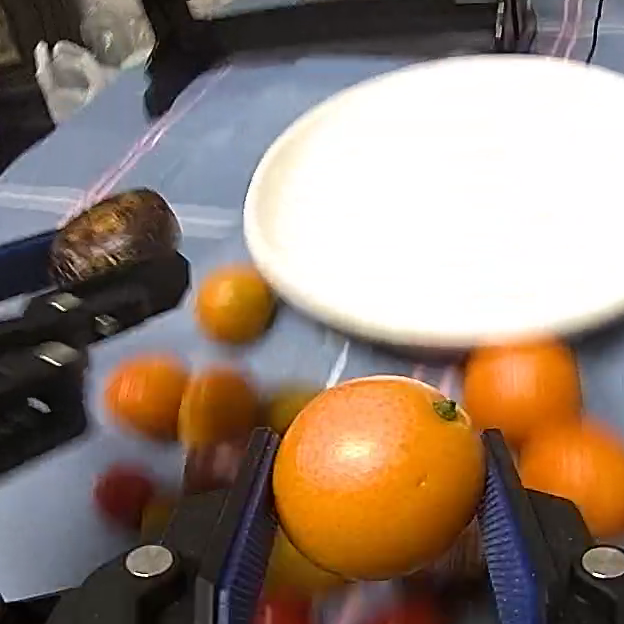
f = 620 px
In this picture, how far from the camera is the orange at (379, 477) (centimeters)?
9.7 cm.

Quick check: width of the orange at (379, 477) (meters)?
0.037 m.

